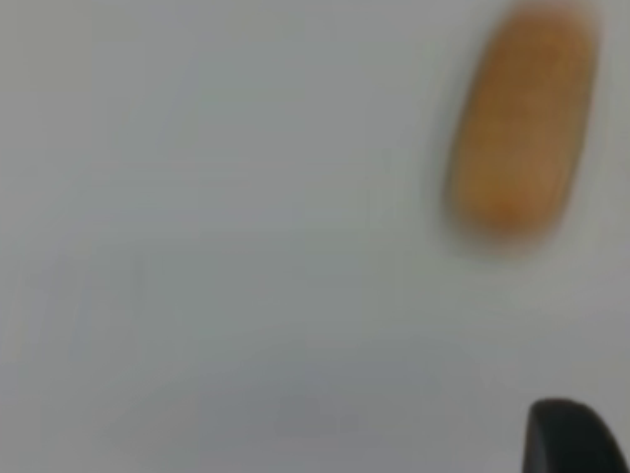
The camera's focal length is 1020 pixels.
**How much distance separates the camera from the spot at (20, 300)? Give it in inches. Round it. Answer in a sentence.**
In this image, the depth of the spot at (20, 300) is roughly 20 in.

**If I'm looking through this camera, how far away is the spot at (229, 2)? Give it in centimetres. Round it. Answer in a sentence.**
From where the picture was taken, the spot at (229, 2) is about 60 cm away.

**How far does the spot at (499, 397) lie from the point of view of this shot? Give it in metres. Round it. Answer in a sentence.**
Relative to the camera, the spot at (499, 397) sits at a depth of 0.47 m.

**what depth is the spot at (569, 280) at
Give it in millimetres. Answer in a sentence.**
The estimated depth of the spot at (569, 280) from the camera is 505 mm.

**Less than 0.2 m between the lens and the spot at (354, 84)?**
No

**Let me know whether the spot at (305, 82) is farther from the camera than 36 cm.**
Yes

